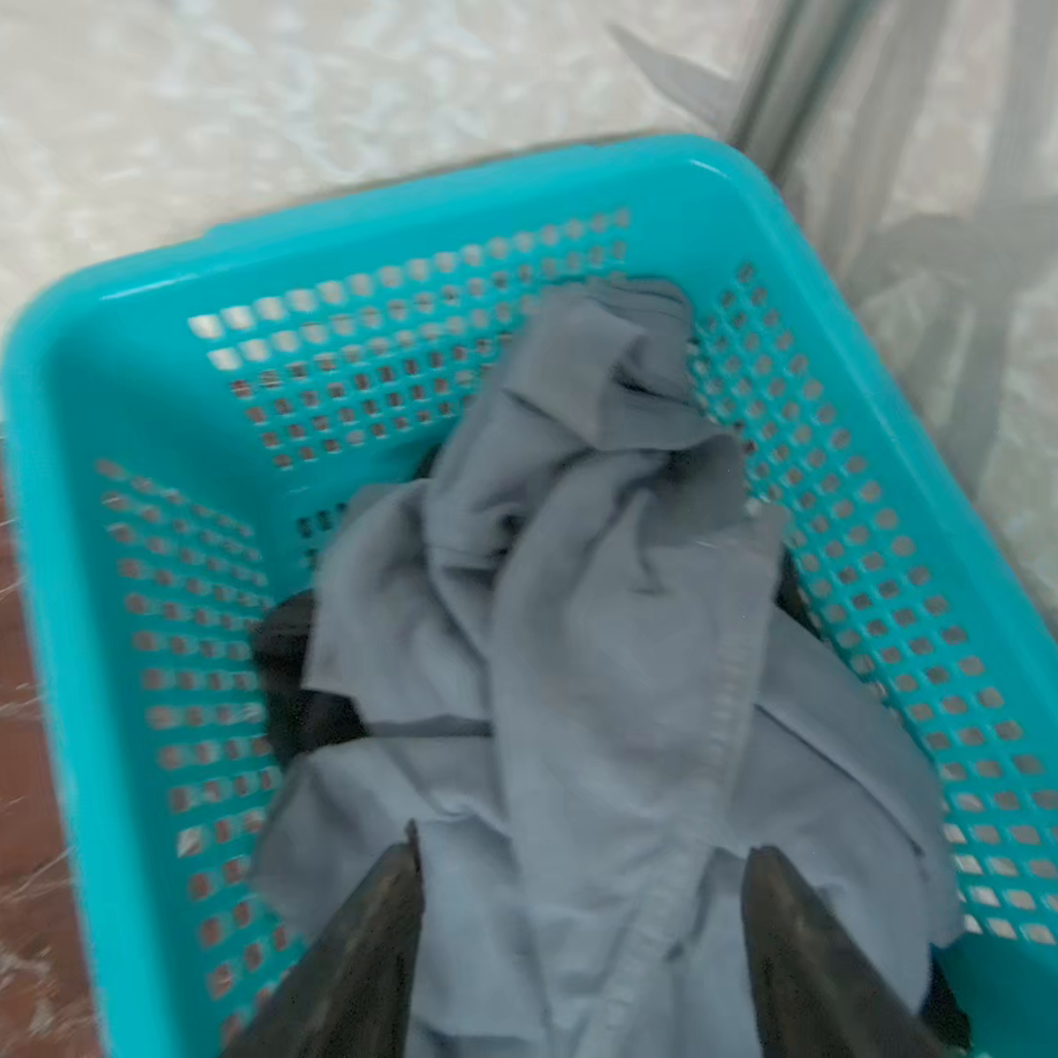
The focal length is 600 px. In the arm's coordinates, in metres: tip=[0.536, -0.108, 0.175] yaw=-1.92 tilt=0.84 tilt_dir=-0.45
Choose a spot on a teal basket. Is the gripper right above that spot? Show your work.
Teal basket: at (234, 374)
Going straight down, the gripper lands at: (536, 826)
Error right in the image ≈ -0.112 m
Error up in the image ≈ 0.142 m
Image right, in the arm's axes = (cos(yaw), sin(yaw)) = (cos(-1.92), sin(-1.92)) = (-0.342, -0.940)
Image up, in the arm's axes = (-sin(yaw), cos(yaw)) = (0.940, -0.342)
Move = error right · image right + error up · image up = -0.112 · (-0.342, -0.940) + 0.142 · (0.940, -0.342) = (0.172, 0.057) m
New position = tip + move = (0.536, -0.108) + (0.172, 0.057) = (0.708, -0.051) m
Length of the move = √(0.172² + 0.057²) = 0.181 m
Lined up (within 0.02 m)? 0.181 ≥ 0.02, so no
